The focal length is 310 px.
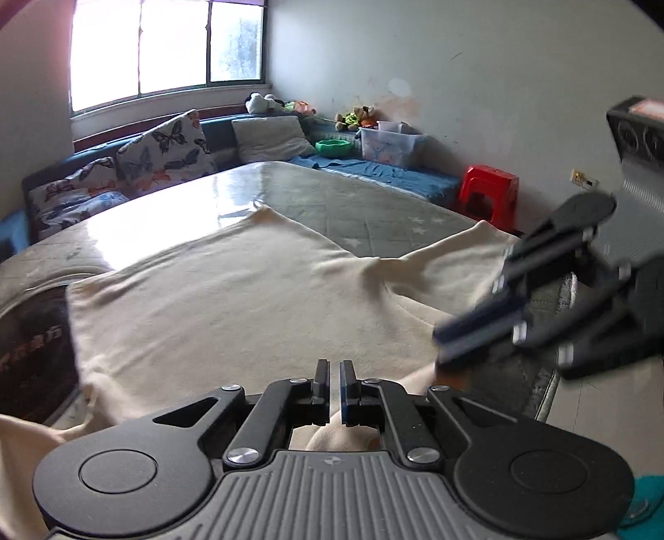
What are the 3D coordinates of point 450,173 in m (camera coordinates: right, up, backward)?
(0.834, 0.858, -1.987)

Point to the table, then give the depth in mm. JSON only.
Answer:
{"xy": [365, 208], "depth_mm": 449}

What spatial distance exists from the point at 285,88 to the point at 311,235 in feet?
10.085

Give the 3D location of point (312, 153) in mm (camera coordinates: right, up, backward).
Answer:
(-165, 1063, -2188)

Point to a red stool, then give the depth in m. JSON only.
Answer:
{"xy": [490, 187], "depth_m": 1.521}

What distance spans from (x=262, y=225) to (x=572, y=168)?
195.8cm

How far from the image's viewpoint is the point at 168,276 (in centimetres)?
28.1

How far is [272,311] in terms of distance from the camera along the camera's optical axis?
9.63 inches

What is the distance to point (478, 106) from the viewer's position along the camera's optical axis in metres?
1.606

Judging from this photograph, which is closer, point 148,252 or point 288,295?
point 288,295

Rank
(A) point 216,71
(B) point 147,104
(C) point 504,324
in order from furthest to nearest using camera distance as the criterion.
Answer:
(A) point 216,71 → (B) point 147,104 → (C) point 504,324

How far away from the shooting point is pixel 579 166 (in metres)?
1.312

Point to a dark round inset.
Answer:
[33,341]

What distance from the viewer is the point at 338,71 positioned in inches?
85.26

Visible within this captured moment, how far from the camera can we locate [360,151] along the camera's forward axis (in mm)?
2146

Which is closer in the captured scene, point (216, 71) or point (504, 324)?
point (504, 324)

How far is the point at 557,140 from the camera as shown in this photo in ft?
4.426

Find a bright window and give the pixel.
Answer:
(166, 46)

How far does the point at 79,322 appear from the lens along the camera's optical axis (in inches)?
8.33

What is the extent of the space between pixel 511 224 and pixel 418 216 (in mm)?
1656

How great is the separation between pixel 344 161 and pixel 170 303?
2.021 metres
